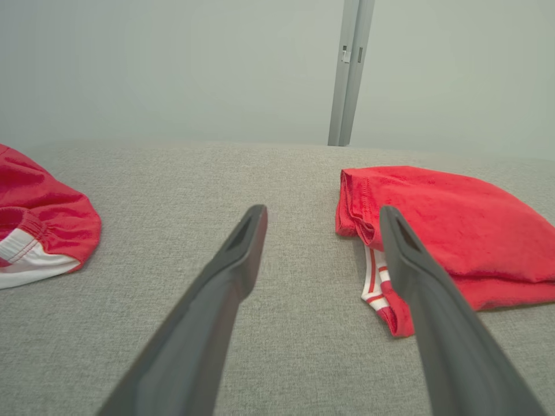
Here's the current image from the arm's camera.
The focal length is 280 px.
Prompt: The surface at x=84, y=215 vs the surface at x=299, y=108: is the first one nearer the camera? (yes/no)
Response: yes

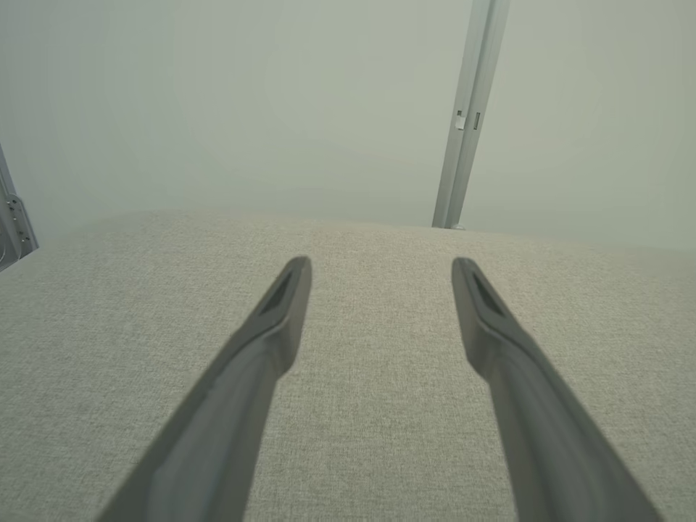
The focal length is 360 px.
Prompt: The surface at x=677, y=305 vs the surface at x=340, y=347: is the first one nearer the camera? (yes/no)
Response: no

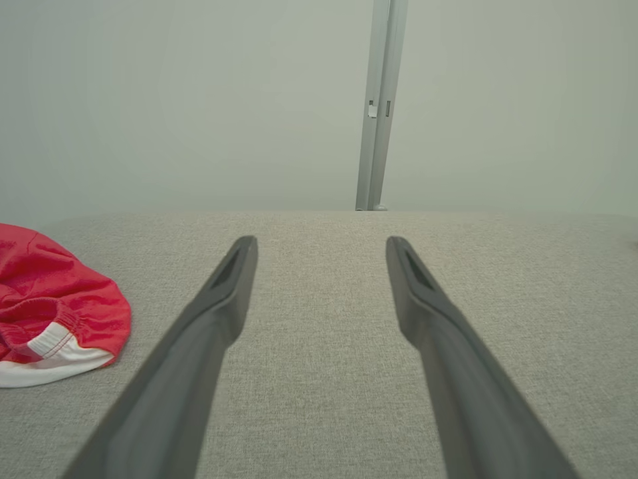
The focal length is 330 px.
Prompt: The surface at x=597, y=167 vs the surface at x=559, y=244: is the first one nearer the camera? (yes/no)
Response: no

